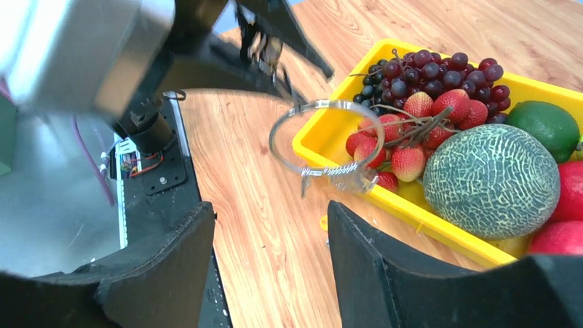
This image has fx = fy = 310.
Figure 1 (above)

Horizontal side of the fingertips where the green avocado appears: right
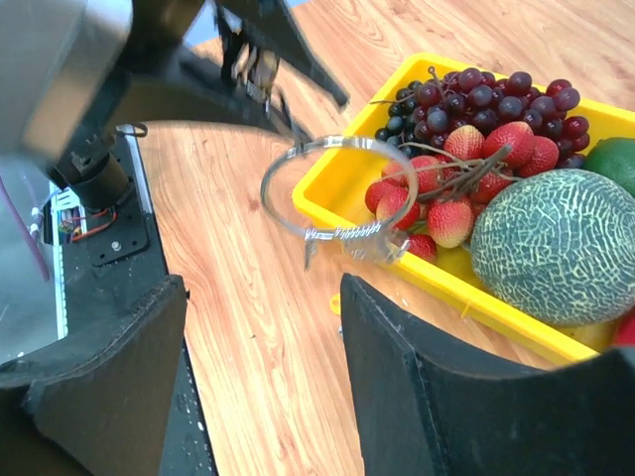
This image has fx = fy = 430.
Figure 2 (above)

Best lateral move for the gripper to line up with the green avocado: right.
